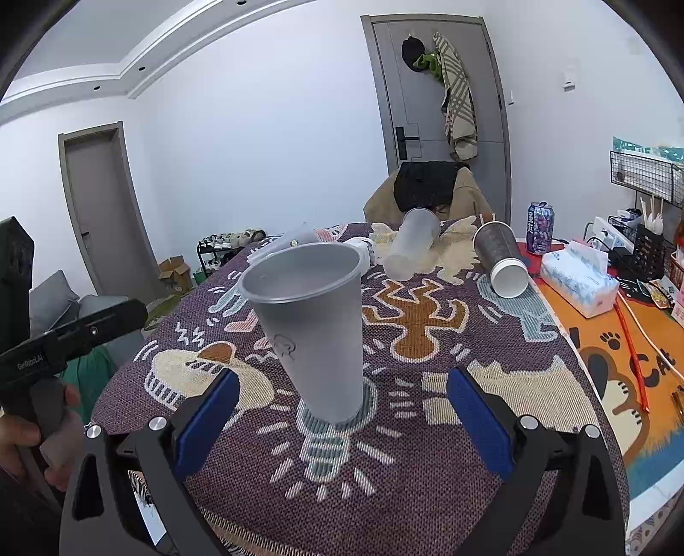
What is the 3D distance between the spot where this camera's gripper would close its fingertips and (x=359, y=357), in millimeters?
73

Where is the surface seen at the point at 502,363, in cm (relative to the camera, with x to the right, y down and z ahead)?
(18.0, 7.9, 24.8)

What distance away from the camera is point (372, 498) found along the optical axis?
15.8 centimetres

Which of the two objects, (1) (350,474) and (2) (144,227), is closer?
(1) (350,474)

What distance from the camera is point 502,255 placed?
341 millimetres

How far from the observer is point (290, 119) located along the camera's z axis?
158.9cm

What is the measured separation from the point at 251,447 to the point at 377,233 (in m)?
0.543

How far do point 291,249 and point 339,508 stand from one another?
0.213 m

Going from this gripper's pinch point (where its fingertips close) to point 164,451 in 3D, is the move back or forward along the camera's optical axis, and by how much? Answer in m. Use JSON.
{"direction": "back", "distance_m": 0.077}

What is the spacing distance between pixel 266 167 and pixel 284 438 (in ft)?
6.592

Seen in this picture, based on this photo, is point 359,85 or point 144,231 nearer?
point 359,85

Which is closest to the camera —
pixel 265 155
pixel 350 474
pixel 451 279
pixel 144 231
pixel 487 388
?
pixel 350 474

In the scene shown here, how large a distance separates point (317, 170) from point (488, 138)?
1262 mm

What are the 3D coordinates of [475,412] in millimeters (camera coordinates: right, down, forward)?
(50, 45, 82)

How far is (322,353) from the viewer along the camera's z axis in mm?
171

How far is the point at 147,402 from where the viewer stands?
10.31 inches

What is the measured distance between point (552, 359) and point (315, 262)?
11.21 inches

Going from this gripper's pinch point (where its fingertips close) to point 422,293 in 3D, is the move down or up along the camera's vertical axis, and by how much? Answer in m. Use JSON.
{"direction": "up", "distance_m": 0.035}

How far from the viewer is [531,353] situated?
248 mm

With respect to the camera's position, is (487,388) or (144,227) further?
(144,227)

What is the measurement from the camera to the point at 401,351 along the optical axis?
0.302 m

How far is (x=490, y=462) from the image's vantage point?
0.065 metres

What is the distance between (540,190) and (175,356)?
1711 millimetres

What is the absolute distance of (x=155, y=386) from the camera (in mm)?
287

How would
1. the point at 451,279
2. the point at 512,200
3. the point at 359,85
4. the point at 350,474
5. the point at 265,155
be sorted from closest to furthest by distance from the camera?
the point at 350,474, the point at 451,279, the point at 359,85, the point at 512,200, the point at 265,155

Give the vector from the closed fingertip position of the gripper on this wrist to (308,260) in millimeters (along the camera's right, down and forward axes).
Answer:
(-28, -62, 80)

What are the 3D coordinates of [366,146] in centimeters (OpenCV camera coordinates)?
(16.7, -101.2, 161.1)
